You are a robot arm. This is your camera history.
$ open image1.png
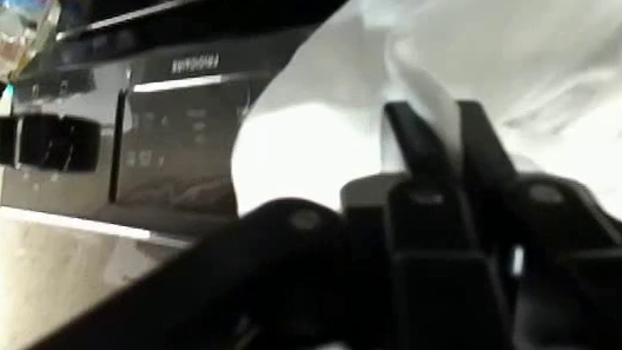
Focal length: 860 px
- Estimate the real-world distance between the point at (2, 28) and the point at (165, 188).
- 16.8 inches.
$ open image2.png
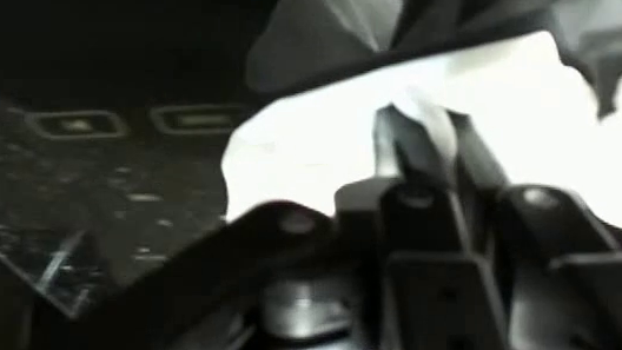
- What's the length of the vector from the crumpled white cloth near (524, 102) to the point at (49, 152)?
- 4.6 inches.
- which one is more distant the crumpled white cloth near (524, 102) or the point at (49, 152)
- The point at (49, 152).
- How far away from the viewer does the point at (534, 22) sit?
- 5.9 inches.
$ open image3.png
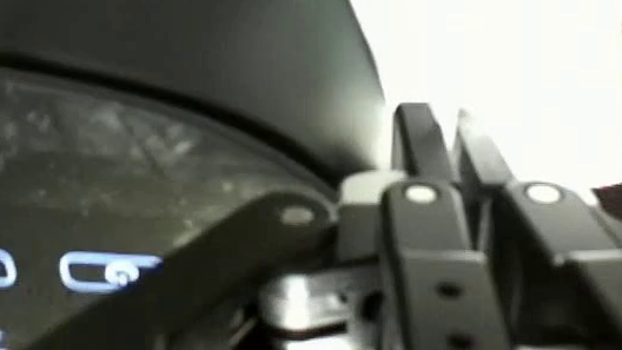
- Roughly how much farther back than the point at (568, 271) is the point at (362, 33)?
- 2.3 inches.
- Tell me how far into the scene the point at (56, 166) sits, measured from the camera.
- 5.7 inches.
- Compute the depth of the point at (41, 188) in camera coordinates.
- 5.8 inches.
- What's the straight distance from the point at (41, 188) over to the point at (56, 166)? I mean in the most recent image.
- 0.3 inches.
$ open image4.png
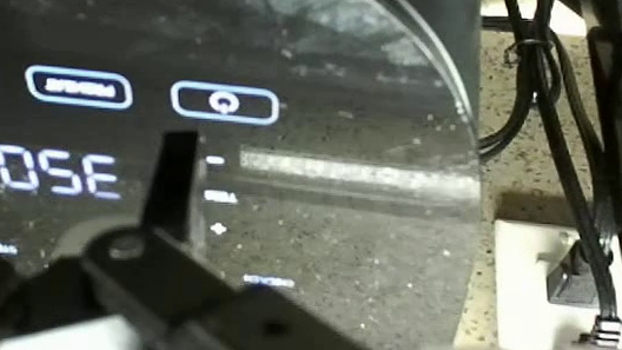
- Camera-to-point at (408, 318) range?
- 9.6 inches.
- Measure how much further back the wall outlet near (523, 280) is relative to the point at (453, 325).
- 7.9 inches.
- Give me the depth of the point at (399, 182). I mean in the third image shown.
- 5.2 inches.
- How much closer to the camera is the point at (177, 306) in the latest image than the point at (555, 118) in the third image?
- 2.7 inches.
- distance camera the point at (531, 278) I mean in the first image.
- 5.0 inches.
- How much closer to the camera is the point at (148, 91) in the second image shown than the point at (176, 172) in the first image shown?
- 16.2 inches.
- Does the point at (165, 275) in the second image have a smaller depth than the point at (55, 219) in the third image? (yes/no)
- Yes.
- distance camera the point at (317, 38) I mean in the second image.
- 6.3 inches.
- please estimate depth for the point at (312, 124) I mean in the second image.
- 6.8 inches.
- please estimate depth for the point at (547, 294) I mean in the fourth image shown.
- 17.2 inches.
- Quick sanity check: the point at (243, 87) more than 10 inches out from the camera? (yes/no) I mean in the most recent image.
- No.
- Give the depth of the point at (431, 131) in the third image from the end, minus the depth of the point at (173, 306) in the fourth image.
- 2.1 inches.
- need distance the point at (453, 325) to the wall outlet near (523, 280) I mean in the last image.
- 8.3 inches.
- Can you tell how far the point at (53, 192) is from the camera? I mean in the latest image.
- 8.6 inches.
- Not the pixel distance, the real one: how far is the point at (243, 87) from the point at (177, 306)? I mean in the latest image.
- 3.4 inches.
